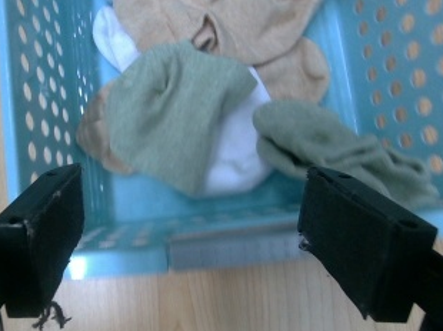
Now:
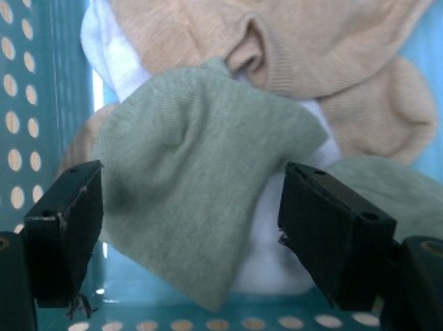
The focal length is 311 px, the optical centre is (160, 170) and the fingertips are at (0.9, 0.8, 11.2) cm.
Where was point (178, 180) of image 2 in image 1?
[164, 113]
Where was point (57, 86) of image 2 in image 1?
[76, 70]
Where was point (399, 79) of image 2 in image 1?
[307, 52]
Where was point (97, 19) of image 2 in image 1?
[105, 20]
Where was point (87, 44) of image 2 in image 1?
[98, 38]
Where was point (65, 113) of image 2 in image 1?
[82, 88]
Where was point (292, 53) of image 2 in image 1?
[234, 36]
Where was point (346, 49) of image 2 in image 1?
[272, 34]
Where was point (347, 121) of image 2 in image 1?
[276, 81]
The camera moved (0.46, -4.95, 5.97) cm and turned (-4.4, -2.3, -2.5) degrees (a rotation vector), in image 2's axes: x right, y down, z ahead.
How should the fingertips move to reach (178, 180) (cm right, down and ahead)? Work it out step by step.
Same point in image 1: (164, 113)
Lens distortion: small
Corrected for the turn = (164, 113) rotated by (4.4, 2.3, 2.5) degrees = (180, 88)
Disparity in y = 88 − 180 = -92 px
Pixels from centre = 88 − 170 = -82 px
Depth = (focal length × move down − pixels from centre × move ahead) / disparity = (311 × (-4.95) − (-82) × 5.97) / (-92) = (-1539.45 − (-489.54)) / (-92) = -1049.91 / (-92) = 11.4 cm
Right of the camera = (x − centre x) × depth / focal length = (178 − 160) × 11.4 / 311 = 0.7 cm
Down from the camera = (y − centre y) × depth / focal length = (180 − 170) × 11.4 / 311 = 0.4 cm
Offset = (right, down, depth) − fingertips = (0.7, 0.4, 11.4) − (0.9, 0.8, 11.2) = (-0.2, -0.4, 0.2) cm
Between the fingers? yes
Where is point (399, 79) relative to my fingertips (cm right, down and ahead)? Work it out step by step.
Same point in image 1: (307, 52)
Lens distortion: small
Corrected for the turn = (307, 52) rotated by (4.4, 2.3, 2.5) degrees = (334, 28)
Disparity in x = 334 − 399 = -65 px
Pixels from centre = 334 − 160 = 174 px
Depth = (focal length × move right − pixels from centre × move ahead) / disparity = (311 × 0.46 − 174 × 5.97) / (-65) = (143.06 − 1038.78) / (-65) = -895.72 / (-65) = 13.8 cm
Right of the camera = (x − centre x) × depth / focal length = (399 − 160) × 13.8 / 311 = 10.6 cm
Down from the camera = (y − centre y) × depth / focal length = (79 − 170) × 13.8 / 311 = -4.0 cm
Offset = (right, down, depth) − fingertips = (10.6, -4.0, 13.8) − (0.9, 0.8, 11.2) = (9.7, -4.8, 2.6) cm
Between the fingers? no
